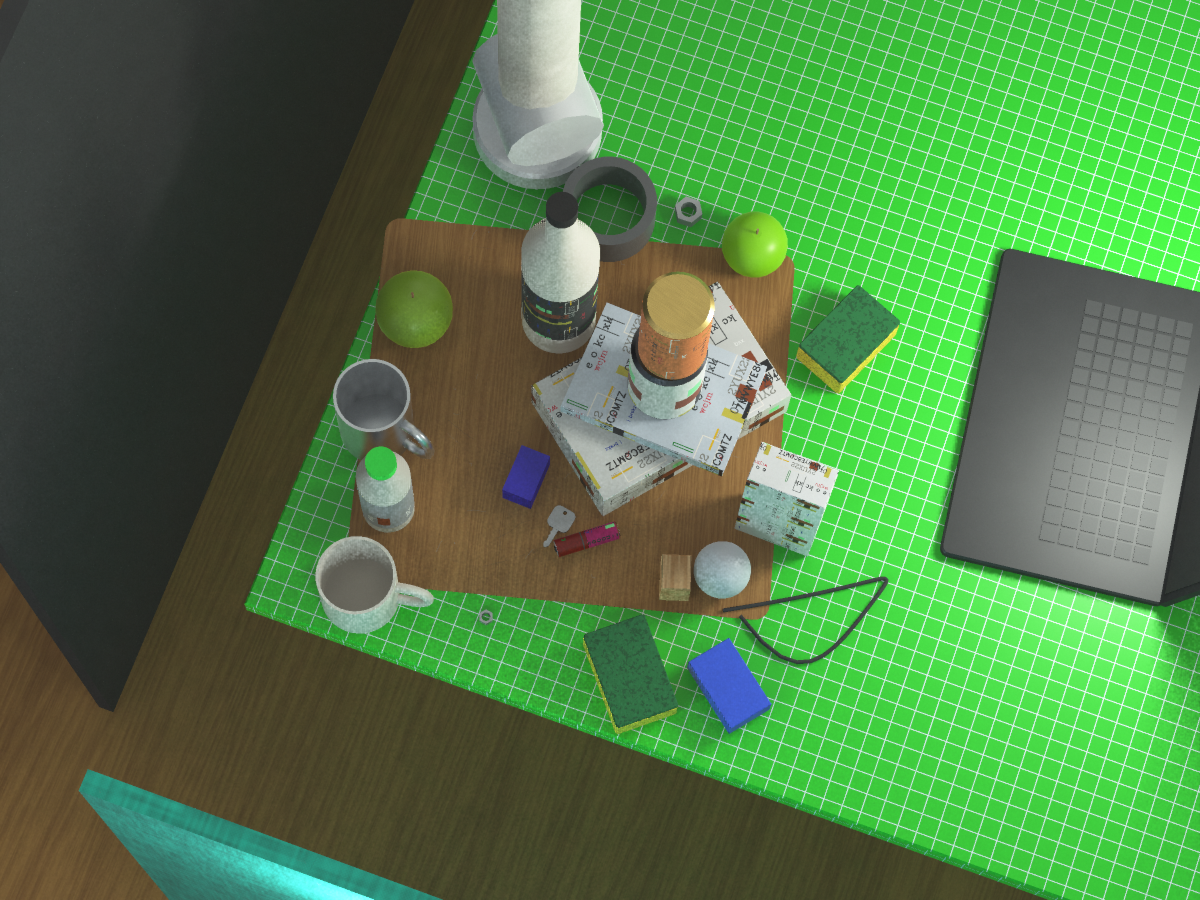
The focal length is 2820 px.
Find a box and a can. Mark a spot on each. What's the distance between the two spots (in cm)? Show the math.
Box: at (785, 498), depth ≈ 267.7 cm
Can: at (675, 325), depth ≈ 257.0 cm
Gap across the image ≈ 19.2 cm
Depth gap = 267.7 - 257.0 = 10.7 cm
Total distance = √(gap across the image² + depth gap²) = √(19.2² + 10.7²) = 22.0 cm
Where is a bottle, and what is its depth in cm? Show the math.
Position in the image: (559, 278)
Edges: (521, 273), (598, 273)
Size in the image = 598 - 521 = 77 px
Actual size ≈ 7.4 cm
Depth = focal length × actual size / size in the image = 2820 × 7.4 / 77 = 271.0 cm
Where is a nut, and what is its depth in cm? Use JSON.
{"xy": [686, 219], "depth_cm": 291.6}
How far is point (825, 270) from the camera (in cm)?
291.8
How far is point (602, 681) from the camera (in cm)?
274.5
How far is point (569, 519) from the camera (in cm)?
282.7
